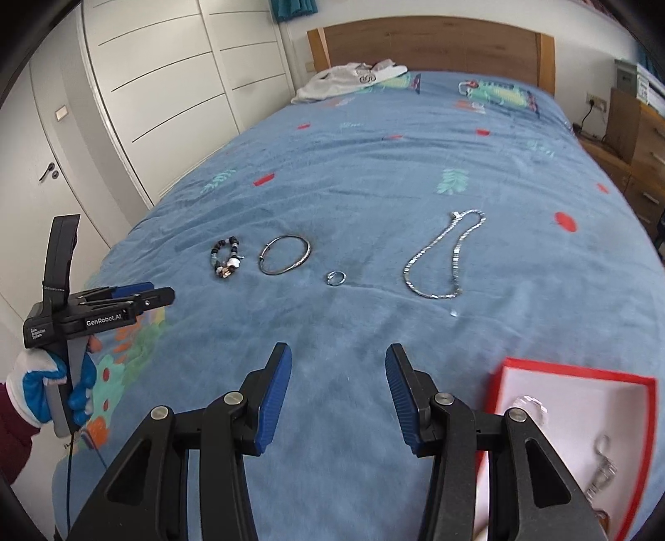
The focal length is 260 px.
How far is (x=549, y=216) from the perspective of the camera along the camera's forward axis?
28.4cm

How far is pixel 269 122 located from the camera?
3.021 ft

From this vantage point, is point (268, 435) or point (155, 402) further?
point (155, 402)

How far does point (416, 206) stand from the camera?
0.333 m

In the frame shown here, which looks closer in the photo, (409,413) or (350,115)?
(409,413)

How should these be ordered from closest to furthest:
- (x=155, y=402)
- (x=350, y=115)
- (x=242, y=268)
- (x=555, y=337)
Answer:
(x=555, y=337), (x=155, y=402), (x=242, y=268), (x=350, y=115)

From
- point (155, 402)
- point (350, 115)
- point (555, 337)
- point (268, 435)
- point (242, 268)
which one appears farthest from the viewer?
point (350, 115)

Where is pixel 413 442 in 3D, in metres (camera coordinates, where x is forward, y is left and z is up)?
(0.065, -0.023, -0.048)

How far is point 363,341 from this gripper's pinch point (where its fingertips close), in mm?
97

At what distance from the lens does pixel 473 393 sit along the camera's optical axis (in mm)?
170

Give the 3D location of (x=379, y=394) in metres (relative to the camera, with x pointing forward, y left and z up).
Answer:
(0.189, -0.032, -0.088)

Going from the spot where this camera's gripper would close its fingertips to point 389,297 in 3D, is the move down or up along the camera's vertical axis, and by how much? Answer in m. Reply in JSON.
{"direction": "up", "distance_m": 0.023}

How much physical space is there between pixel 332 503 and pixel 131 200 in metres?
1.462

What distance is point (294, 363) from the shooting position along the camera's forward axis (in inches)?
8.84

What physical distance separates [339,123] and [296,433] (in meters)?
0.788

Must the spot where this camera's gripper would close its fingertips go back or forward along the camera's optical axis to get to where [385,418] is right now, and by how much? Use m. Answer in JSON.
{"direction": "forward", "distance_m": 0.046}

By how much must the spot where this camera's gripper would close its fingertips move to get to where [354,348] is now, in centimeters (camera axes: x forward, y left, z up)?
(9.2, -1.3, -2.1)

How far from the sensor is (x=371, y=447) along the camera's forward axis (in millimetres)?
162

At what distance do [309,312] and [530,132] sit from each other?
849mm

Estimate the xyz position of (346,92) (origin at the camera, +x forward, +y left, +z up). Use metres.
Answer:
(0.997, -0.037, 0.930)

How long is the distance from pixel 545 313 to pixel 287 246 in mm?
317

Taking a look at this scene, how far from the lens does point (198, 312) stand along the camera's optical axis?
0.948ft

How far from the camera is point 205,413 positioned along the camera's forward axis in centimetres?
6.6

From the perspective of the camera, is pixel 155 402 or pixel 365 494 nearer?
pixel 365 494

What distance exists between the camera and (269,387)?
82 mm

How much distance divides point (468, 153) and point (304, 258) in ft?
1.349

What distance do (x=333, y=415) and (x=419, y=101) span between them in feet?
3.404
